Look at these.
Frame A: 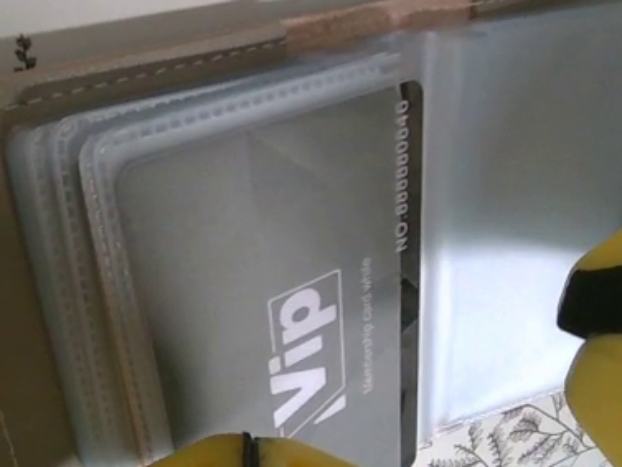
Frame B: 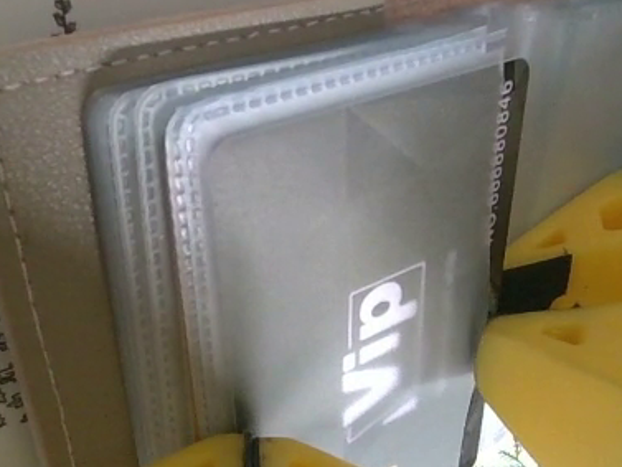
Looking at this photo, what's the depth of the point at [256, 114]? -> 7.4 cm
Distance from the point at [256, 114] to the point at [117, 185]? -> 1.8 cm
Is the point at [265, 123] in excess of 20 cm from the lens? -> nope
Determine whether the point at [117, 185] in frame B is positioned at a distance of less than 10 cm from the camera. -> yep
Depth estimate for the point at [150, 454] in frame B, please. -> 8.6 cm
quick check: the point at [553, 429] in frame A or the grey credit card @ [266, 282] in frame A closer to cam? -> the grey credit card @ [266, 282] in frame A
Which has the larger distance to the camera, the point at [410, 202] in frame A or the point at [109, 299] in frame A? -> the point at [410, 202] in frame A
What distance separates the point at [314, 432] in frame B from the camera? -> 10.1 cm
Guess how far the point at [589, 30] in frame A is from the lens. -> 13.0 cm
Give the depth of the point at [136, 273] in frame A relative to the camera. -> 8.5 cm
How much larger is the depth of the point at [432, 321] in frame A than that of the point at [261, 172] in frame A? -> 4.3 cm
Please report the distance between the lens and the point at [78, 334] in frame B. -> 7.6 cm
